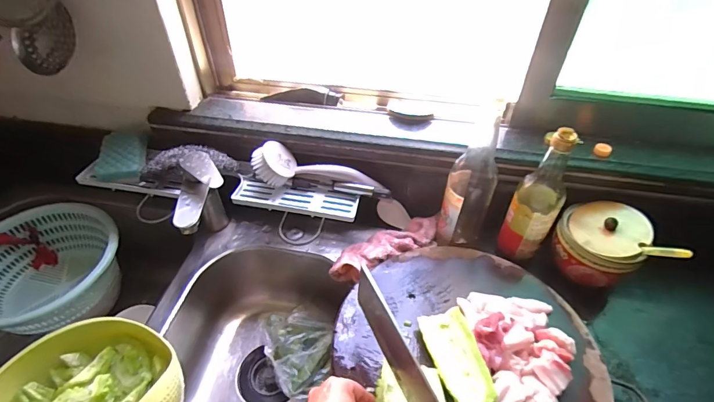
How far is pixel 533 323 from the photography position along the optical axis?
51.8 centimetres

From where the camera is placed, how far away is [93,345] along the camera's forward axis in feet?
1.563

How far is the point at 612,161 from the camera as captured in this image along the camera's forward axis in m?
0.615

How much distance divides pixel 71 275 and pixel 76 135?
2.363 feet

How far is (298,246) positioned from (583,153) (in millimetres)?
500

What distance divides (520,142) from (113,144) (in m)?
0.720

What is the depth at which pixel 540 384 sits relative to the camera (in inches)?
18.28

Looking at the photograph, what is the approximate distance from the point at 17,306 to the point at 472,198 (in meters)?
0.846

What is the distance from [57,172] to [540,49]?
1460 mm

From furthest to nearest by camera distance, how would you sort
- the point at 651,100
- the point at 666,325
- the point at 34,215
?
the point at 34,215 → the point at 651,100 → the point at 666,325

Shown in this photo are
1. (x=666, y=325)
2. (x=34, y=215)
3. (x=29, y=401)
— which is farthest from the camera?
(x=34, y=215)

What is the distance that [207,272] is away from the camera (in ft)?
2.272

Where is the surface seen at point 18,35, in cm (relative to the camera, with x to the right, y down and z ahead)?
(-51.4, -25.1, 59.2)

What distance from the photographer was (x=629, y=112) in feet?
2.281

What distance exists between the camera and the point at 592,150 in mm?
627

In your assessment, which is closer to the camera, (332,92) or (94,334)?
(94,334)

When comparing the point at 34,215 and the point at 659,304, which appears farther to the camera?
the point at 34,215

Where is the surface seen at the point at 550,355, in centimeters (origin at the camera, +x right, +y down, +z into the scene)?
(23.6, 18.9, 47.5)

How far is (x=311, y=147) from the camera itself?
67.2 centimetres

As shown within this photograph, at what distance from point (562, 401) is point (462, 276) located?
200 mm

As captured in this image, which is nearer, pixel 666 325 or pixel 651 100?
pixel 666 325

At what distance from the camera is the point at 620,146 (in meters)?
0.665

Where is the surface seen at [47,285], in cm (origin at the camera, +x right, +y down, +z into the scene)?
(-61.3, 16.7, 77.1)
